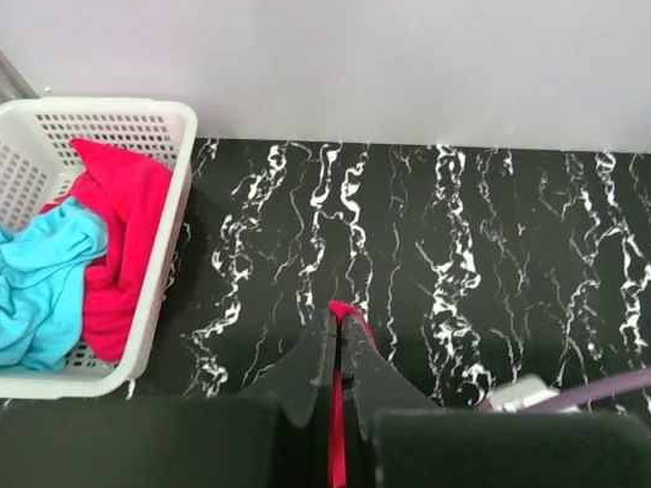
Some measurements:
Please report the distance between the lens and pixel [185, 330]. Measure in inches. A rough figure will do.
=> approx. 22 in
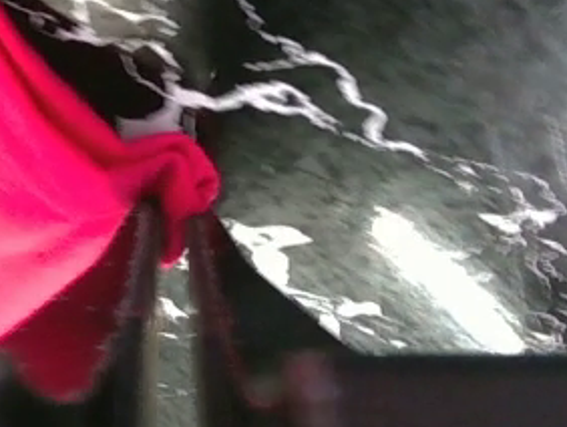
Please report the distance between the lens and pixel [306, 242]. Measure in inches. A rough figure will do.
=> approx. 6 in
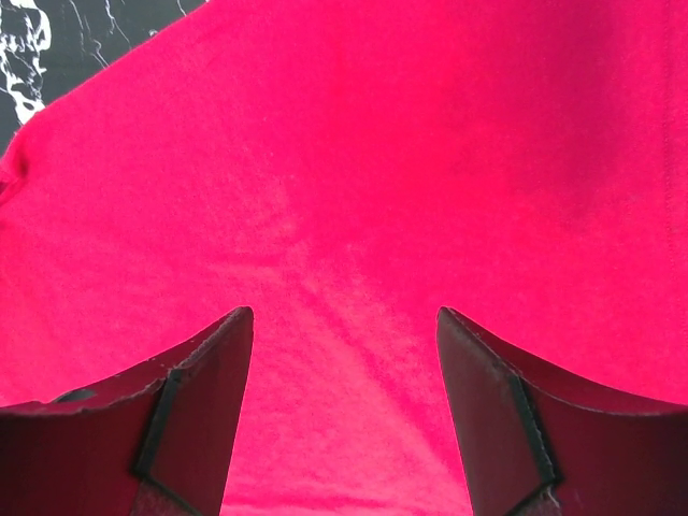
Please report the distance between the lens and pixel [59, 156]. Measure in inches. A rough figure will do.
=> approx. 11 in
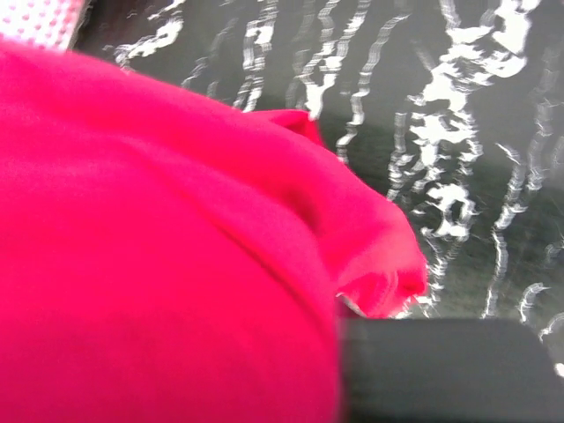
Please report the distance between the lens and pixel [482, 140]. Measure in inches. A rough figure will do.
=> approx. 11 in
